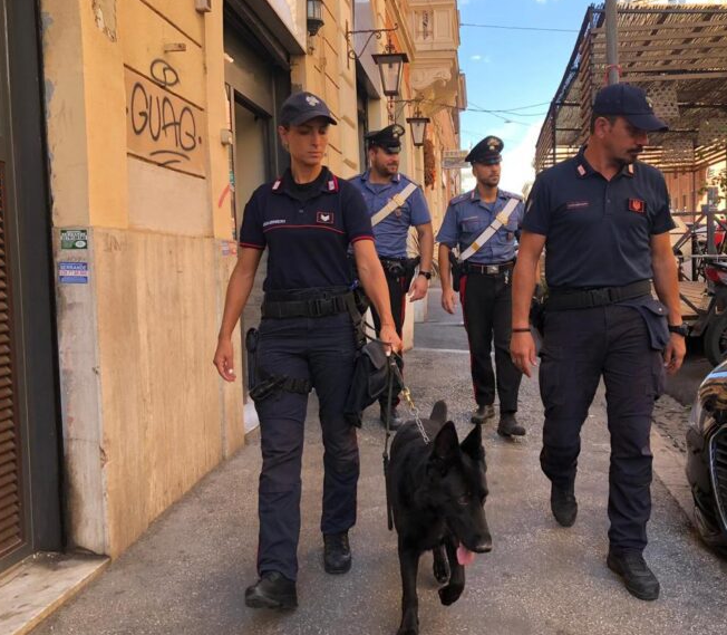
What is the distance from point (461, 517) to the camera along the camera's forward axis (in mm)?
2187

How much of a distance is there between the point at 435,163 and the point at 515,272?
18.7 m

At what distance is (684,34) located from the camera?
1041 centimetres

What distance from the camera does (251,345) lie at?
2810 mm

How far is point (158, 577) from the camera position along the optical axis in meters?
2.96

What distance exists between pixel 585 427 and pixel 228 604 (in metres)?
3.40

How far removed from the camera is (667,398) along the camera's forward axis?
21.5 feet

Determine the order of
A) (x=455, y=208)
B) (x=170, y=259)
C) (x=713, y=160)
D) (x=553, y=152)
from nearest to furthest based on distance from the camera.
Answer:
(x=170, y=259)
(x=455, y=208)
(x=553, y=152)
(x=713, y=160)

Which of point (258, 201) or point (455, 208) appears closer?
point (258, 201)

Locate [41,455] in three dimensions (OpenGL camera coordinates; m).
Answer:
(-1.43, -0.61, -2.96)

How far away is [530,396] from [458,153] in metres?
18.6

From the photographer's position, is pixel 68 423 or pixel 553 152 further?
pixel 553 152

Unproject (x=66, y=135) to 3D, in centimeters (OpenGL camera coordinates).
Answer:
(-128, 78, -287)

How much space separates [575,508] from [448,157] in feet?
64.7

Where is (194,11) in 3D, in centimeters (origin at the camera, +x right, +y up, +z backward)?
(-104, 189, -411)

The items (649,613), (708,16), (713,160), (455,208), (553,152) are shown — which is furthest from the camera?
(713,160)

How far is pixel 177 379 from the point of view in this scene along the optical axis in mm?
3729

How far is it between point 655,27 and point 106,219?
1015cm

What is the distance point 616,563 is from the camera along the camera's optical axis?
115 inches

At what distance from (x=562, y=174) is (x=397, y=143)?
7.07 feet

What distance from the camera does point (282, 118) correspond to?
278 centimetres

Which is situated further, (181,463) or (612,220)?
(181,463)

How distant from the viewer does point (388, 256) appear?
5.04 metres
